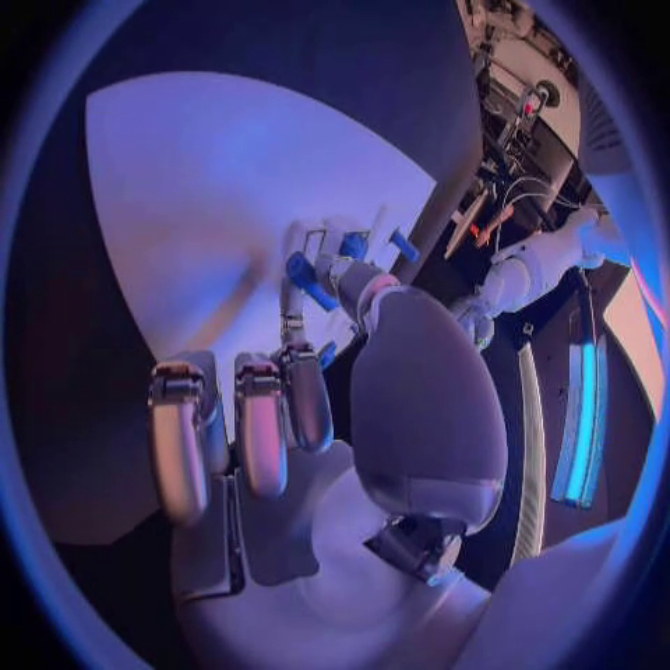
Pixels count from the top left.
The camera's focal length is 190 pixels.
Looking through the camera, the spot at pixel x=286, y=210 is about 0.111 metres away.
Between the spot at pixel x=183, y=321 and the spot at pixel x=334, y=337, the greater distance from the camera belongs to the spot at pixel x=334, y=337.
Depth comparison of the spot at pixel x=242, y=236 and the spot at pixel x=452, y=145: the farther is the spot at pixel x=452, y=145.
